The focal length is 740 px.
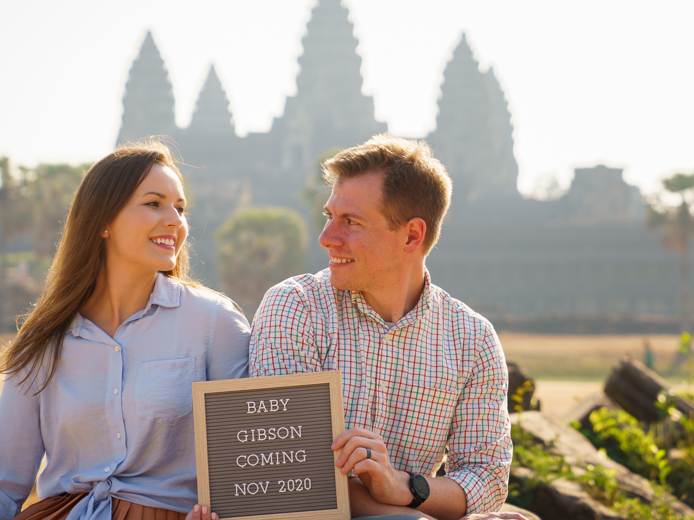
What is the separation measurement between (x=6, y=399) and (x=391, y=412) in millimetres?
1266

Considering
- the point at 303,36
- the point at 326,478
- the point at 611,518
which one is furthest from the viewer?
the point at 303,36

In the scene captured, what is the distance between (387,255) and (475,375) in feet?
1.65

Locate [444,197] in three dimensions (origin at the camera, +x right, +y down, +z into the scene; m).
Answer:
(0.34, -0.22, 2.57)

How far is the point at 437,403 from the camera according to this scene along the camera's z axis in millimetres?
2438

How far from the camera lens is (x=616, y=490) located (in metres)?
4.32

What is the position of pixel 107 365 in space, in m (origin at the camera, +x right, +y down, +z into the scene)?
(-0.78, 0.34, 2.42)

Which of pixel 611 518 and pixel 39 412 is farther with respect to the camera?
pixel 611 518

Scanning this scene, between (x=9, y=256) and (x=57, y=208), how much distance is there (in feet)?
91.6

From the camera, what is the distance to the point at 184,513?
7.68ft

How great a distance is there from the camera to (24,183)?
37.1 meters

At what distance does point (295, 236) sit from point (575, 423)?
1098 inches

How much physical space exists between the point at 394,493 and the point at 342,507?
0.51ft

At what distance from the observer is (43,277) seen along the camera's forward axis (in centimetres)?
4239

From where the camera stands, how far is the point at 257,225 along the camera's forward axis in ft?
109

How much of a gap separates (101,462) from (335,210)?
109 cm

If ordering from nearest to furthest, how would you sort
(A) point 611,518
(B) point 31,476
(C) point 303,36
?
(B) point 31,476, (A) point 611,518, (C) point 303,36

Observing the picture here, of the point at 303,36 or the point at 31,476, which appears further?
the point at 303,36

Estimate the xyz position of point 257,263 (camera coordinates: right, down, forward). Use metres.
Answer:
(-3.89, 0.16, 32.31)

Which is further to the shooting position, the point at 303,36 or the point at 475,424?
the point at 303,36

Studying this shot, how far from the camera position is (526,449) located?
4.52 meters

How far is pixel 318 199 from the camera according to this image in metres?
32.4

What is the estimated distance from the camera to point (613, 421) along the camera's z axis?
210 inches
